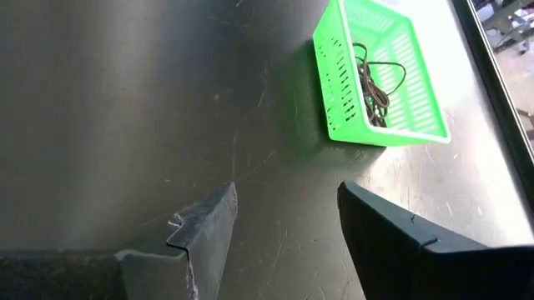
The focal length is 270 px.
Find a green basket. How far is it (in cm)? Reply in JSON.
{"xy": [376, 75], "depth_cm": 31.3}
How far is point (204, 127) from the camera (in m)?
0.205
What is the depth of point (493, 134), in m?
0.438
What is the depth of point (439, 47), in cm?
44.6
